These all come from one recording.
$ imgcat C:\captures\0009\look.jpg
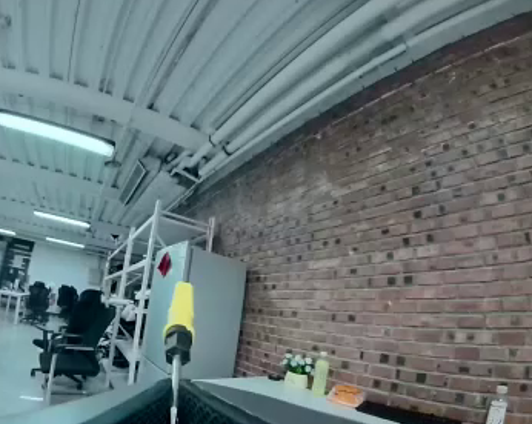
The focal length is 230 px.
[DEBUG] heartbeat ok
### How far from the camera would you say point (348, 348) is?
109 cm

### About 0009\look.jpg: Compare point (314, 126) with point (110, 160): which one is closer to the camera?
point (314, 126)

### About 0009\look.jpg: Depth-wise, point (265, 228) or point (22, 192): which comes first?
point (265, 228)

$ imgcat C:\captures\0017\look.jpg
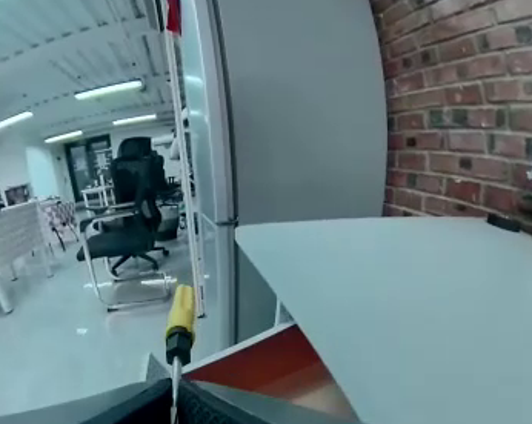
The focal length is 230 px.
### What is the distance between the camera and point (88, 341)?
85 cm

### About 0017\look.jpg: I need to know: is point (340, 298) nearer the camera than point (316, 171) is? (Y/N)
Y

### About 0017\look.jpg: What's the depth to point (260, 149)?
60 cm

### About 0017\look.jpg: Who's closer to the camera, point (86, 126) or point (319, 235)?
point (319, 235)

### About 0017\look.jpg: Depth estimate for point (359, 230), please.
33 cm

